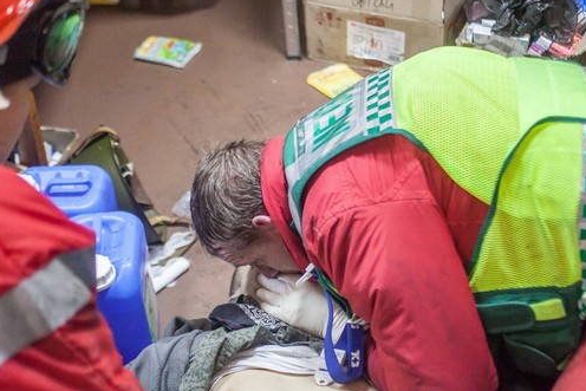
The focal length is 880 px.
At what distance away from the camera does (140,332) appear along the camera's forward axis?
1881mm

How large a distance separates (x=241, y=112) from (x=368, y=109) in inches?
60.4

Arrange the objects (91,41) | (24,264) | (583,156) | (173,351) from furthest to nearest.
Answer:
(91,41), (173,351), (583,156), (24,264)

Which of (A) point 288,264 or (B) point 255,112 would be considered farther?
(B) point 255,112

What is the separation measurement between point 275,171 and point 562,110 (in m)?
0.50

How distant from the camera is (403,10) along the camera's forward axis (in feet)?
9.53

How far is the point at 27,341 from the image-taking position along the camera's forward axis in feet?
2.86

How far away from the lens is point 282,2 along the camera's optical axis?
318cm

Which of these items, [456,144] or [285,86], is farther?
[285,86]

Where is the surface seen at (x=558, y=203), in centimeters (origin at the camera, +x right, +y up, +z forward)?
(40, -1, 135)

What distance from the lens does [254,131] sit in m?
2.83

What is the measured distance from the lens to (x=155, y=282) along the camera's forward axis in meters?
2.29

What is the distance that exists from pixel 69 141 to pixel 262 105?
645 millimetres

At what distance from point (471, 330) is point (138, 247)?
2.59 feet

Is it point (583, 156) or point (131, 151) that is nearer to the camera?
point (583, 156)

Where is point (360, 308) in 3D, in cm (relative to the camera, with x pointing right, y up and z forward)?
(11, -19, 145)

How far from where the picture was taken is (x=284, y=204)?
1567mm

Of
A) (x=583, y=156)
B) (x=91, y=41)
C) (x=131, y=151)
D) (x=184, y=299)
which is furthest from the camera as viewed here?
(x=91, y=41)

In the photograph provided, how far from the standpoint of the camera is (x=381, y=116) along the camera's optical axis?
1.40m

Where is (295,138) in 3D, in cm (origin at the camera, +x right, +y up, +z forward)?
(0, 10, 154)

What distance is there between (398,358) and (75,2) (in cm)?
78

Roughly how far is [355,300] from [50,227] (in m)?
0.67

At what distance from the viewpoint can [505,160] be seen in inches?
52.9
